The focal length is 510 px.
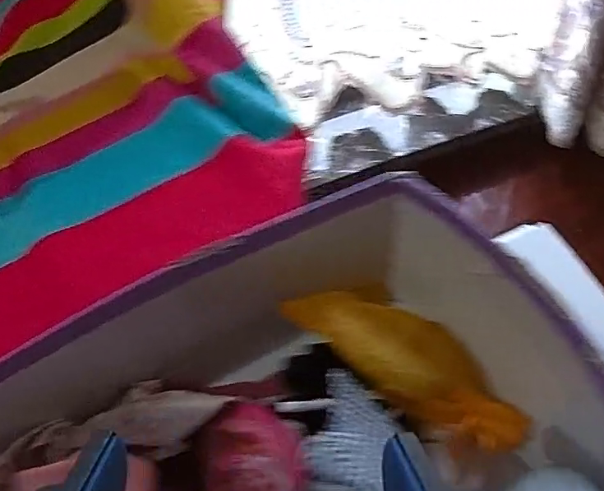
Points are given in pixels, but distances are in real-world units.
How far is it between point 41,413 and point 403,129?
40.53 inches

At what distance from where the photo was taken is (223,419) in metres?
0.25

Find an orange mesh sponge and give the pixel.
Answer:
(412,360)

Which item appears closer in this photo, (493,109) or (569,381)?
(569,381)

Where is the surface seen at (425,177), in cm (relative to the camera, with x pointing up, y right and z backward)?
(16.1, 28.5, -114.7)

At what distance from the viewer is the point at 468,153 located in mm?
1172

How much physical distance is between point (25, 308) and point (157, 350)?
0.08 metres

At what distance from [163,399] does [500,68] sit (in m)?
1.15

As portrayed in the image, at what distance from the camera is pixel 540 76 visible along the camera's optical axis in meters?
1.06

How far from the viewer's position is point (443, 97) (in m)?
1.19

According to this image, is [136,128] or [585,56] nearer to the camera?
[136,128]

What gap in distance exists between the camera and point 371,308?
0.867 ft

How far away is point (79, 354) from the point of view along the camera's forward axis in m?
0.23

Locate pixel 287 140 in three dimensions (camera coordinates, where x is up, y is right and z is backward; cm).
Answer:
(6.7, -0.9, -32.1)

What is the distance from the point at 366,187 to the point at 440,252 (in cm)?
5.4

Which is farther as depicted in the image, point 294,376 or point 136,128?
point 136,128

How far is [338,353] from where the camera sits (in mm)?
256

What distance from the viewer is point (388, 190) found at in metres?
0.26
